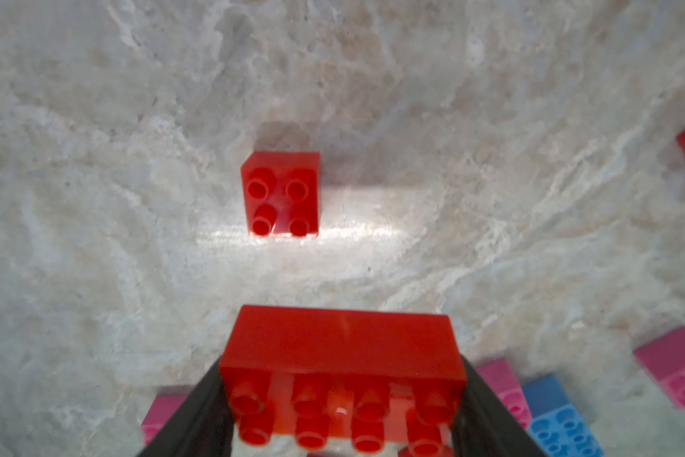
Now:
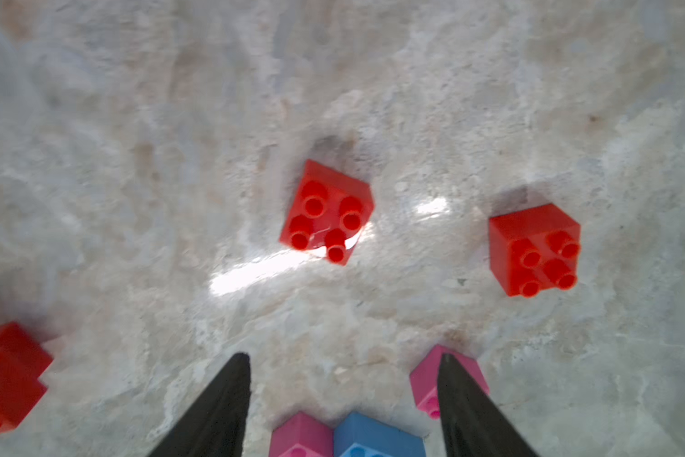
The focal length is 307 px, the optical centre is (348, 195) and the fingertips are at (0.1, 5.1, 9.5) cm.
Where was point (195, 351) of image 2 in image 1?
[465, 255]
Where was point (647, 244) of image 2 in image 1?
out of view
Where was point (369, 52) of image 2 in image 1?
out of view
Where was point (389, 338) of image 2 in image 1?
[650, 305]
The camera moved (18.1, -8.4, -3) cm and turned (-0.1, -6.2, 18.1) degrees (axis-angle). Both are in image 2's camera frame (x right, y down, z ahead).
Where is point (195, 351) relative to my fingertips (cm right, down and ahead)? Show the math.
Match in image 1: (465, 255)
Lens distortion: small
Without the rotation = (465, 255) rotated by (0.1, 6.2, -18.1) degrees = (518, 211)
Shift in x = 518 - 195 = 323 px
Pixels from centre = 518 - 348 = 170 px
Depth = (focal length * move right - pixels from centre * move ahead) / shift = (307 * 18.1 - 170 * (-3)) / 323 = (5556.7 - (-510)) / 323 = 6066.7 / 323 = 18.8 cm
Right of the camera: about -9.4 cm
Down from the camera: about 8.9 cm
From the fingertips = (right, down, depth) - fingertips = (-9.4, 8.9, 18.8) - (0.1, 5.1, 9.5) = (-9.5, 3.8, 9.3) cm
Between the fingers? no
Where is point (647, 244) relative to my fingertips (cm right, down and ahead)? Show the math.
Match in image 1: out of view, so can't triangulate
Estimated depth: about 16.8 cm
Right of the camera: about 16.4 cm
Down from the camera: about 2.5 cm
From the fingertips = (right, down, depth) - fingertips = (16.4, 2.5, 16.8) - (0.1, 5.1, 9.5) = (16.3, -2.6, 7.3) cm
Between the fingers? no
